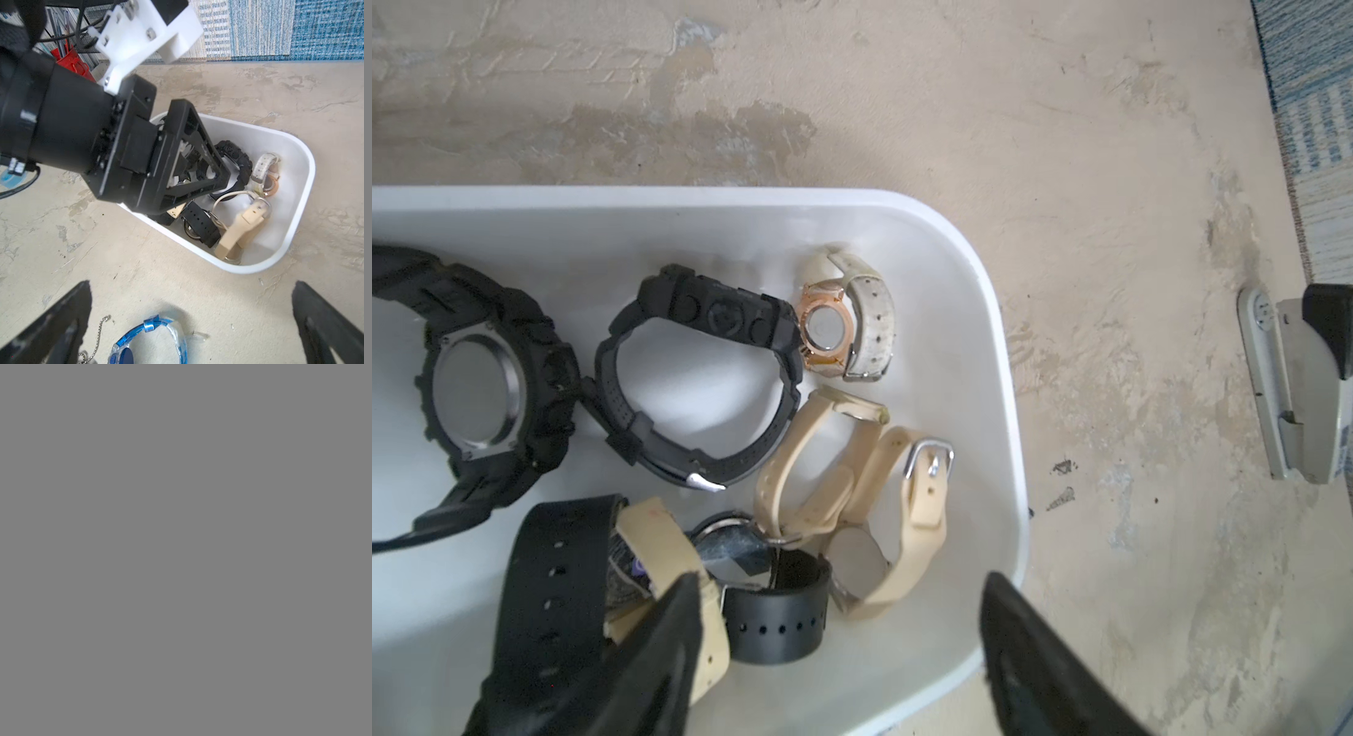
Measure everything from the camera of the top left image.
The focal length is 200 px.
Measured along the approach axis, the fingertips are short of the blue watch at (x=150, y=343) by 6.7 cm.
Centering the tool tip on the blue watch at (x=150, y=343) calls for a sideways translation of 4.8 cm left.
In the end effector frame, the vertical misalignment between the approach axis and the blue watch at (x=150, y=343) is 16.8 cm down.
